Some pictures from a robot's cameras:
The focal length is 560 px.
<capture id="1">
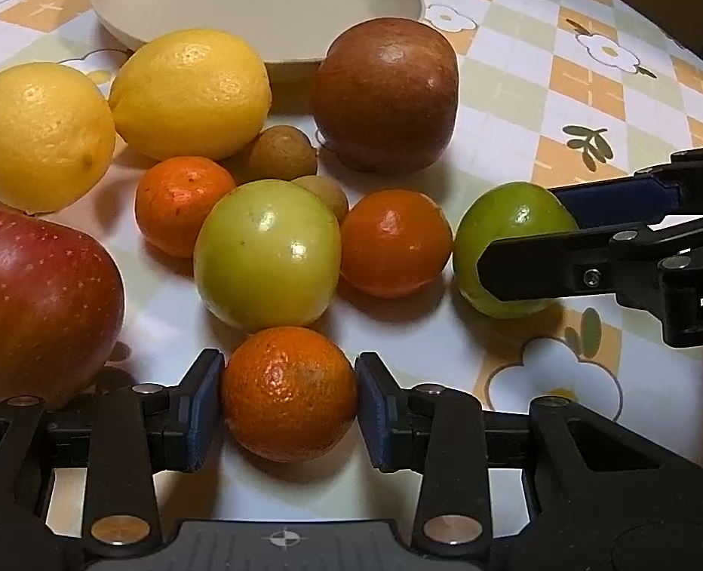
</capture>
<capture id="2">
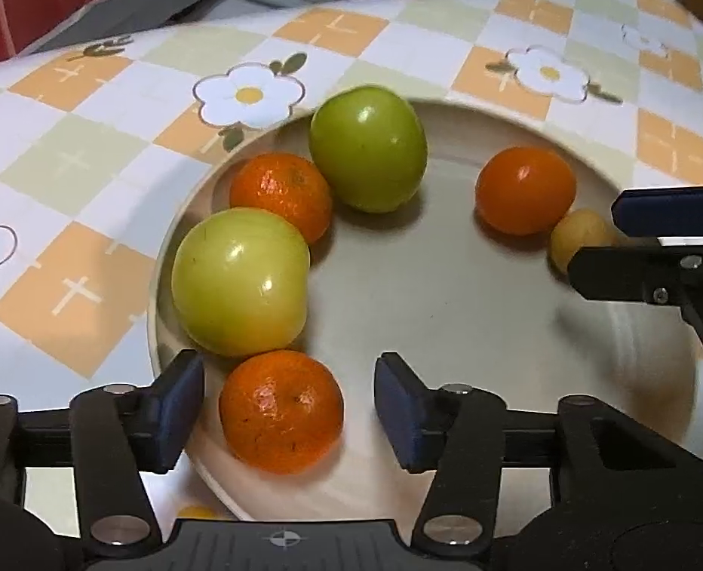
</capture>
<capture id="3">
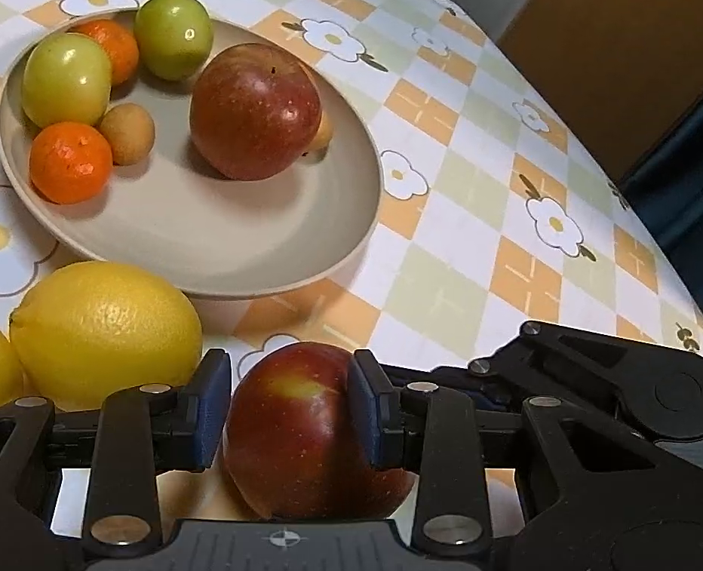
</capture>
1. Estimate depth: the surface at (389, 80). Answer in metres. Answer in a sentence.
That's 0.411 m.
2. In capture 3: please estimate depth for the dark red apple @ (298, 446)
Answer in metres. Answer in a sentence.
That's 0.155 m.
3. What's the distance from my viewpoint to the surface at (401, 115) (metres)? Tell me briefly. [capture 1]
0.209 m or so.
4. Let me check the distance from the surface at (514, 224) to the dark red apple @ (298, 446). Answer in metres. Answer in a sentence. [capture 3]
My estimate is 0.270 m.
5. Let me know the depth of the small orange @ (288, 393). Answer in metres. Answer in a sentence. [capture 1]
That's 0.135 m.
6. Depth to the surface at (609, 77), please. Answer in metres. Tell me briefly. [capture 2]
Close to 0.321 m.
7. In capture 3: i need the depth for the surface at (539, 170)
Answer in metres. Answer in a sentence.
It's about 0.440 m away.
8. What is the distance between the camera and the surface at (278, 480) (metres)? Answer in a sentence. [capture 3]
It's about 0.157 m away.
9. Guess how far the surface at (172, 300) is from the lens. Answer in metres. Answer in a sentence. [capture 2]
The depth is 0.179 m.
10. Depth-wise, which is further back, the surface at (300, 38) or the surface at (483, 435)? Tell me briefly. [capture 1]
The surface at (300, 38), by depth.
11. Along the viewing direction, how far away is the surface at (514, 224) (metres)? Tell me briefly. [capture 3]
Somewhere near 0.378 m.
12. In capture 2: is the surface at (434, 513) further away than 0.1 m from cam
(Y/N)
N
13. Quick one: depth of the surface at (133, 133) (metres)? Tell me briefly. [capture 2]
About 0.252 m from the camera.
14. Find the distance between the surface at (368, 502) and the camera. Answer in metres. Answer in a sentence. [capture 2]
It's about 0.170 m away.
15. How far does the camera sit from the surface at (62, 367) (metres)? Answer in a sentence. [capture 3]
I'd say 0.153 m.
